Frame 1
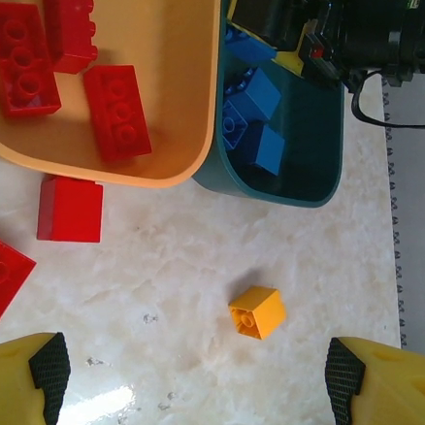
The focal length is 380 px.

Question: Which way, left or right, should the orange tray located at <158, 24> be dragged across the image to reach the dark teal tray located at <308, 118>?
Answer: Right

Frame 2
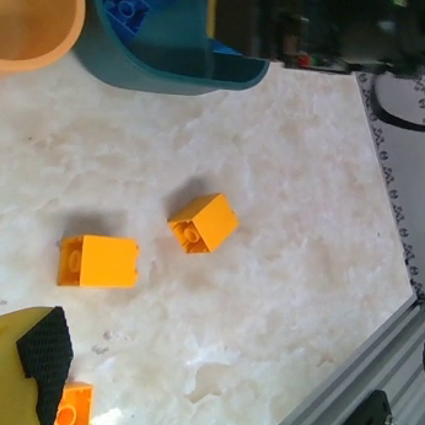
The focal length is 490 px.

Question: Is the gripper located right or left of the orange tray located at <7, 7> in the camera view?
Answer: Right

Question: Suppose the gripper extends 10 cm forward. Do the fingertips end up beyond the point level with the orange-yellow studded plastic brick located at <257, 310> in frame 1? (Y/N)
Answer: N

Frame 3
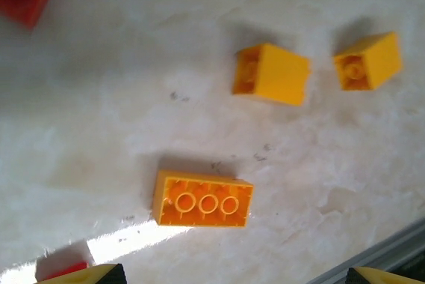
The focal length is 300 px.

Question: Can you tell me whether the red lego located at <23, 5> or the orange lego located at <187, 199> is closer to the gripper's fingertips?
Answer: The orange lego

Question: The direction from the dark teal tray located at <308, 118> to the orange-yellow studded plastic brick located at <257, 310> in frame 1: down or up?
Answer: Down

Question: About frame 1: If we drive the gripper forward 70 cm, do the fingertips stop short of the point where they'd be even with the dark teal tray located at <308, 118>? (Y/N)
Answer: N

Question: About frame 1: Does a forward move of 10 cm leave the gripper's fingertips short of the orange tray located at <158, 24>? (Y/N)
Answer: Y

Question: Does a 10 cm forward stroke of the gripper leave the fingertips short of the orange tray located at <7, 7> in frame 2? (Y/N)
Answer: Y

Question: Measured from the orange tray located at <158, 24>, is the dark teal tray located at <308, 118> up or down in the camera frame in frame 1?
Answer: Down

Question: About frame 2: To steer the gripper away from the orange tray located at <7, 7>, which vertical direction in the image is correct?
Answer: Down

